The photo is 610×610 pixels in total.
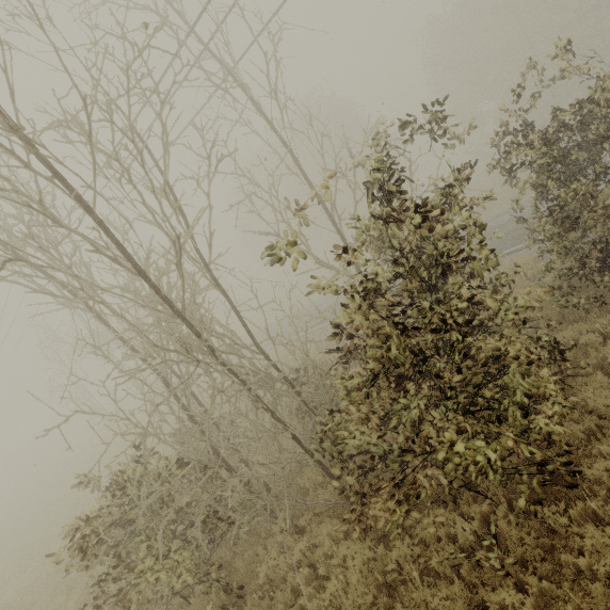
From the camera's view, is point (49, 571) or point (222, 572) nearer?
point (222, 572)

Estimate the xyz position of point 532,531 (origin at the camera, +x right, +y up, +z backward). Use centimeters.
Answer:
(303, -300, -443)

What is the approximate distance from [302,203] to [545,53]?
24488mm

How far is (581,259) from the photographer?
282 inches

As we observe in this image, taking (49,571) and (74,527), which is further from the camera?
(49,571)

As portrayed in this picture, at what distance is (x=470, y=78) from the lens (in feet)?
99.2

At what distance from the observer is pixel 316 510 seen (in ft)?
23.5

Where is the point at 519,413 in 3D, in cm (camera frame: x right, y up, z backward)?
(234, -118, -364)

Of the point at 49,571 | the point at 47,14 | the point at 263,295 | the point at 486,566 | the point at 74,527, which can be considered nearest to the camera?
the point at 486,566

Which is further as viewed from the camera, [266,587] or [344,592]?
[266,587]

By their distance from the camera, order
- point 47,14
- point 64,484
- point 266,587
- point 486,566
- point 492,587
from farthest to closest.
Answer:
point 64,484, point 266,587, point 47,14, point 492,587, point 486,566

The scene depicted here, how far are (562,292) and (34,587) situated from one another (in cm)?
1901

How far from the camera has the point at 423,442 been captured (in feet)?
15.9

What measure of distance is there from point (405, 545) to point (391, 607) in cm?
87

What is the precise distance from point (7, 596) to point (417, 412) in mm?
18024

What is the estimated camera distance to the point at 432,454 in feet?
16.7

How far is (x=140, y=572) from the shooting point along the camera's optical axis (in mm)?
5813

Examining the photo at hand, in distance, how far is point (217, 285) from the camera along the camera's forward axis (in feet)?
20.9

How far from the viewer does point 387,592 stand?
5.43 metres

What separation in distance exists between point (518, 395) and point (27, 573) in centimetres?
1922

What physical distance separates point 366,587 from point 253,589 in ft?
8.67

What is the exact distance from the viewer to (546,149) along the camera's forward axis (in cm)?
598
